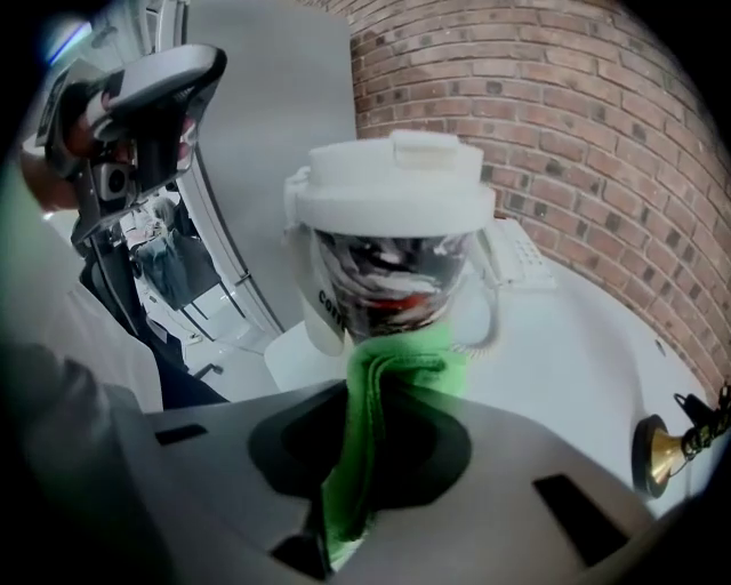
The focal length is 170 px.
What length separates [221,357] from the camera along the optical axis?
1.020 metres

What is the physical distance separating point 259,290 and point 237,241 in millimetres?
179

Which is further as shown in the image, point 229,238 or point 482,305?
point 229,238

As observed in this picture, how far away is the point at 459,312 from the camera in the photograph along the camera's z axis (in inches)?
9.30

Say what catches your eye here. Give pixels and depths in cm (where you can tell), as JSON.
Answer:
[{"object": "white lid", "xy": [388, 227]}, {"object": "folded bright green cloth", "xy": [363, 394], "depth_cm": 9.0}]

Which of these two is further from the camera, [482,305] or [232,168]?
[232,168]

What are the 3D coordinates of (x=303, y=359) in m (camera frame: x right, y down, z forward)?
(-0.080, 0.085, 0.202)

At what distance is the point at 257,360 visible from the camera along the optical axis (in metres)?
1.001

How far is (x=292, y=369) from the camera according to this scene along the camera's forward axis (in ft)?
0.634

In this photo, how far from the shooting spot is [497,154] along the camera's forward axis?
1.019 feet

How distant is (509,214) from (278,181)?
65.3cm

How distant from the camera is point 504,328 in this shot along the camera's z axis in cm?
19.8

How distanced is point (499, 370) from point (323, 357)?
21.4 centimetres

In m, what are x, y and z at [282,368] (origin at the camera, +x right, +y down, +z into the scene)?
(-0.106, 0.096, 0.195)

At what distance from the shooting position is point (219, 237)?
355mm

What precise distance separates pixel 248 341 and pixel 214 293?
773mm

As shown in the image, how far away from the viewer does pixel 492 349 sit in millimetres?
182

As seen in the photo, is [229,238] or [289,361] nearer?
[289,361]
